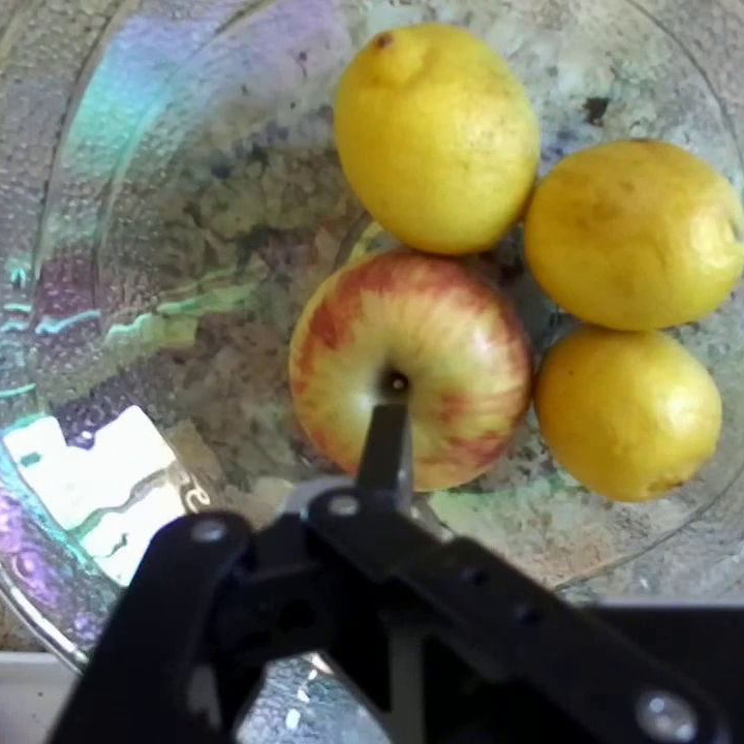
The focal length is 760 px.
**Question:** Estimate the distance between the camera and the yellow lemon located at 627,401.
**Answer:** 22.5 cm.

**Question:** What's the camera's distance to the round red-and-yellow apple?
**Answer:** 23.1 cm, roughly.

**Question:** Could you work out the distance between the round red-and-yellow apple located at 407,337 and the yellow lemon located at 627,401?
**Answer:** Roughly 6.9 cm in a straight line.

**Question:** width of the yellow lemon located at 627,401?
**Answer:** The yellow lemon located at 627,401: about 5.9 cm.

